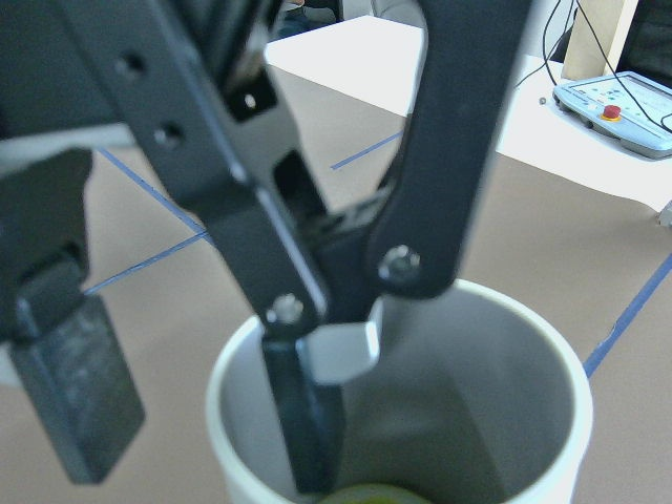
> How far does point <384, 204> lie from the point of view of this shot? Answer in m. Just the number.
0.091
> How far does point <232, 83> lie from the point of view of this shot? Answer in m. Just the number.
0.088
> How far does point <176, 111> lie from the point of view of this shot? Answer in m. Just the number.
0.079
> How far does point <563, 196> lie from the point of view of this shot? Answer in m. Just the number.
0.603
